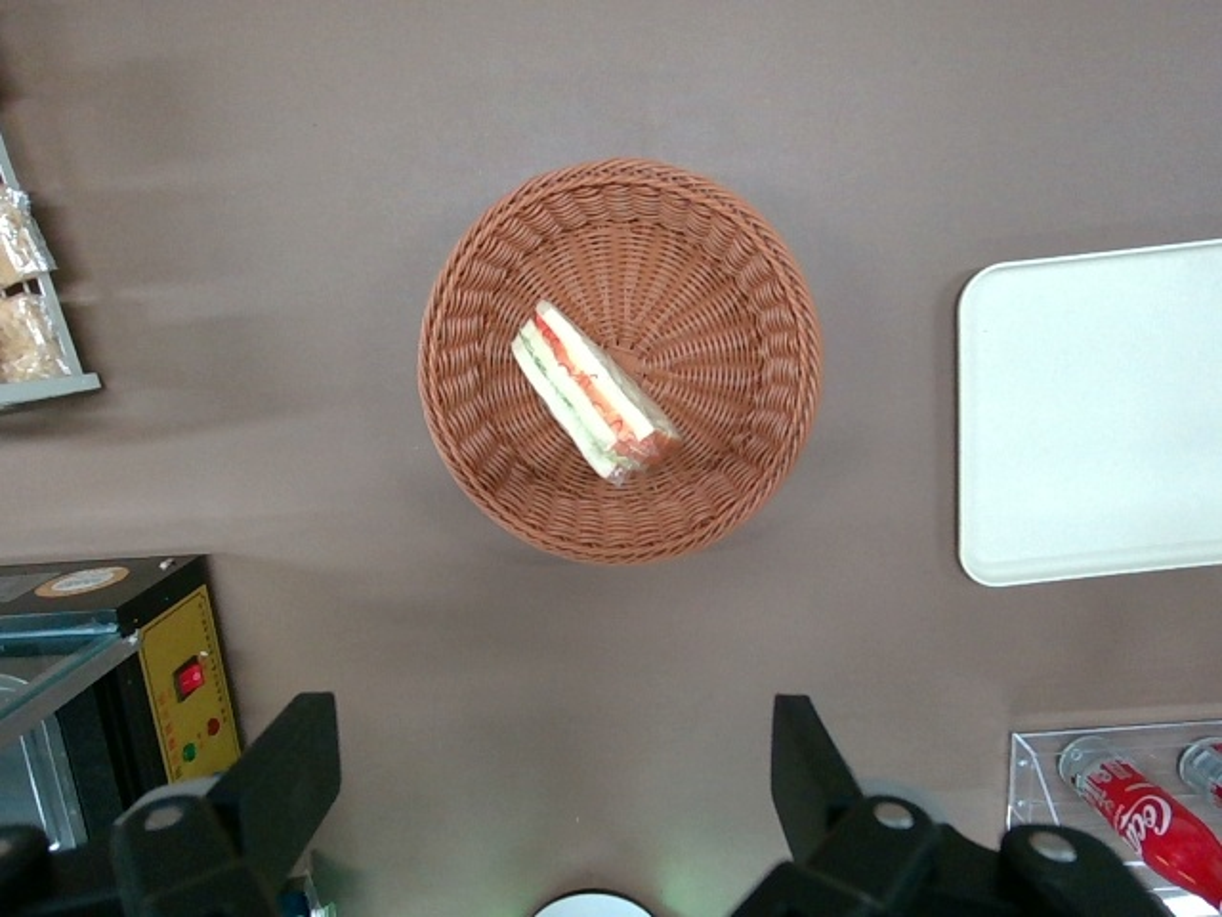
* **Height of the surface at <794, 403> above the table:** 5.0 centimeters
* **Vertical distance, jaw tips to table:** 44.8 centimeters
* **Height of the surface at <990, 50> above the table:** 0.0 centimeters
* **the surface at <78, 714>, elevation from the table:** 12.8 centimeters
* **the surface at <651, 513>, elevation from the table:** 2.2 centimeters
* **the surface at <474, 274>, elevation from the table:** 3.3 centimeters
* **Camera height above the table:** 59.5 centimeters
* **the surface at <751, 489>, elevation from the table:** 4.8 centimeters
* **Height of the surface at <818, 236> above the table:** 0.0 centimeters
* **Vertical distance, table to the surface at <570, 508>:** 2.2 centimeters
